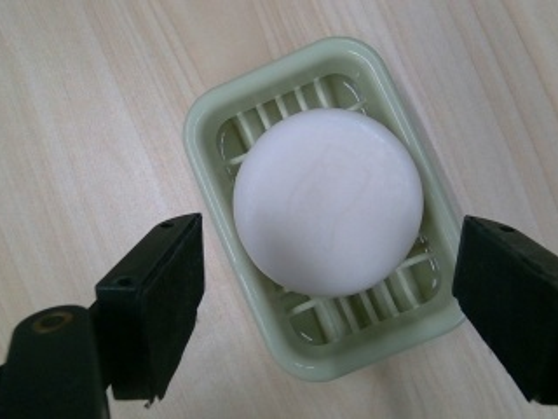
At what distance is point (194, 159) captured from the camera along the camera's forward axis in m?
0.15

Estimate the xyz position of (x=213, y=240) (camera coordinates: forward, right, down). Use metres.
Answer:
(0.183, -0.031, 0.015)

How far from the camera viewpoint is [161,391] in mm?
73

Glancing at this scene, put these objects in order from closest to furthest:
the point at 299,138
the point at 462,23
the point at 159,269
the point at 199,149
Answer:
the point at 159,269
the point at 299,138
the point at 199,149
the point at 462,23

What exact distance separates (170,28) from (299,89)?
3.10 inches

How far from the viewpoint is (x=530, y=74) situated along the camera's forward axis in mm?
170

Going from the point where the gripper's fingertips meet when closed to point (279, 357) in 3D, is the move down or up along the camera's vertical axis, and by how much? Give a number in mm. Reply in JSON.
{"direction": "down", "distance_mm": 50}

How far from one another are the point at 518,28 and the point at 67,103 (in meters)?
0.22

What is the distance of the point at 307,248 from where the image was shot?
0.411 ft

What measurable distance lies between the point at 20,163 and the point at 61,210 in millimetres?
33

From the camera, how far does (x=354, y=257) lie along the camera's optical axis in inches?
4.88

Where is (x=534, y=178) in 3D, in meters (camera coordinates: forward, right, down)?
(0.169, 0.118, -0.014)

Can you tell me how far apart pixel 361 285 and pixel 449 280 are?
0.04 meters

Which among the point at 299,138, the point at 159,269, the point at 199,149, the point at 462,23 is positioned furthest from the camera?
the point at 462,23

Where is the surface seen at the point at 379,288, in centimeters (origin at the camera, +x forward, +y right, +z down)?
(16.2, 4.3, 3.4)

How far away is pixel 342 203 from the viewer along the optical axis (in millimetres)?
124

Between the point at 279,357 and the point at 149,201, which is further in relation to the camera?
the point at 149,201

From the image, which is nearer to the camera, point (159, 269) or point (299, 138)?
point (159, 269)

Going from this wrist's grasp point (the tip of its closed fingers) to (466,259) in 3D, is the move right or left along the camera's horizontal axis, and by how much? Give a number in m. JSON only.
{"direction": "right", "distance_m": 0.034}

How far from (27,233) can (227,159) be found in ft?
0.37

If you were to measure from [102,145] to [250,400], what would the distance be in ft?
0.47

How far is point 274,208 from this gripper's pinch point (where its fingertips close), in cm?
2.1

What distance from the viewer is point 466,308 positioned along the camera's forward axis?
93 mm

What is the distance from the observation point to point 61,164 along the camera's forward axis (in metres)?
0.19

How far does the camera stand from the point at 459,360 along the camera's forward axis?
0.17m

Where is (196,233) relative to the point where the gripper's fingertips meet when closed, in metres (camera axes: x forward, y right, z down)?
(-0.019, -0.033, -0.001)

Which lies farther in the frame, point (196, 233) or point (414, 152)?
point (414, 152)
